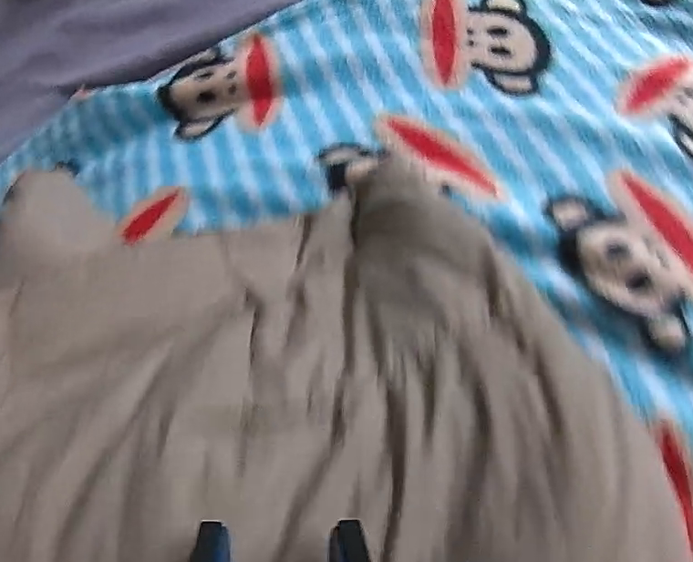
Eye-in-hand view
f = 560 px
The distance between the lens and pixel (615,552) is 11 centimetres.
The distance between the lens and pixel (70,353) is 17 centimetres.
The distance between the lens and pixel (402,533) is 12 centimetres.
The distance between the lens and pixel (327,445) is 14 centimetres.
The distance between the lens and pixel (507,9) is 30 centimetres.
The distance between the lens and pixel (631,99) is 25 centimetres.
